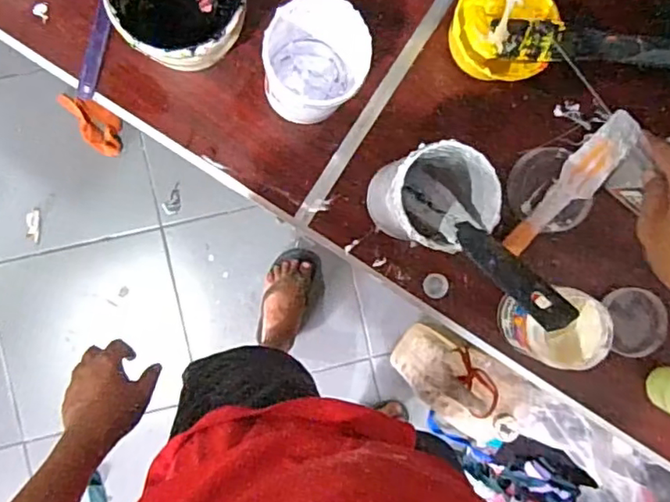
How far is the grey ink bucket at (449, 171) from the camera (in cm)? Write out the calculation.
Opposite edges: (366, 197), (502, 197)
Physical size ≈ 14.1 cm
Size in the image = 502 − 366 = 136 px
Focal length ≈ 590 px
Distance from the camera = focal length × physical size / size in the image = 590 × 14.1 / 136 = 61.2 cm
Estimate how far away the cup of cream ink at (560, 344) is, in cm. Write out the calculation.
Opposite edges: (499, 326), (613, 326)
Physical size ≈ 12.6 cm
Size in the image = 613 − 499 = 114 px
Distance from the camera = focal length × physical size / size in the image = 590 × 12.6 / 114 = 65.2 cm
